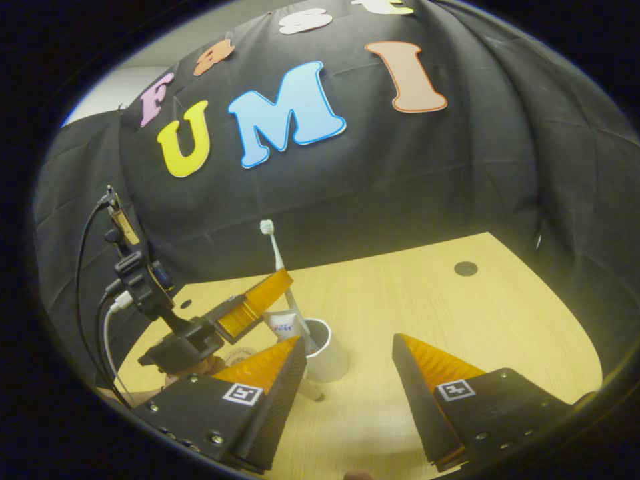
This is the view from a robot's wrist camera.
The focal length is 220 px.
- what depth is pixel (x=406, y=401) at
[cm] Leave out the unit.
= 18.0
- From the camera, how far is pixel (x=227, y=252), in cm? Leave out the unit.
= 75.5
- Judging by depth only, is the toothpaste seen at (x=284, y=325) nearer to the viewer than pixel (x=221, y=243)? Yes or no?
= Yes
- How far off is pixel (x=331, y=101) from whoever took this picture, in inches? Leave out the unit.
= 18.5
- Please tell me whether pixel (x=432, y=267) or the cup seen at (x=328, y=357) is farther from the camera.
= pixel (x=432, y=267)
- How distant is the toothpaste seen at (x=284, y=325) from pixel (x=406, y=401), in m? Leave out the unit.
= 0.195
